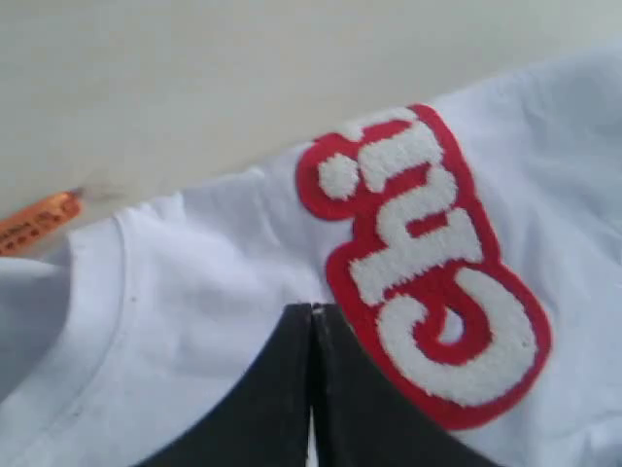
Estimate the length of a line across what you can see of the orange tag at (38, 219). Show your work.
True size ≈ 1.4 cm
Endpoints: (30, 205), (46, 234)
Apparent size = √((46 − 30)² + (234 − 205)²) = 33 px
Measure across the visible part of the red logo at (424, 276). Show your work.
True size ≈ 13.8 cm
Endpoints: (348, 127), (496, 416)
Apparent size = √((496 − 348)² + (416 − 127)²) = 325 px
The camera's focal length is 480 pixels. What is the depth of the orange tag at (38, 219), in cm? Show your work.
Distance from the camera = focal length × true size / apparent size = 480 × 1.4 / 33 = 20.4 cm
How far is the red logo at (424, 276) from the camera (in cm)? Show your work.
Distance from the camera = focal length × true size / apparent size = 480 × 13.8 / 325 = 20.4 cm
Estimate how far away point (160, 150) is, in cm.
23.3
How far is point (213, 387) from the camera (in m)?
0.18
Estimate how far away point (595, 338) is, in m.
0.23
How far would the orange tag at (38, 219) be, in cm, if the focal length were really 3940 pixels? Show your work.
Distance from the camera = focal length × true size / apparent size = 3940 × 1.4 / 33 = 167.2 cm
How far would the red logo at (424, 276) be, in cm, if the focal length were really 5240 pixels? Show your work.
Distance from the camera = focal length × true size / apparent size = 5240 × 13.8 / 325 = 222.5 cm
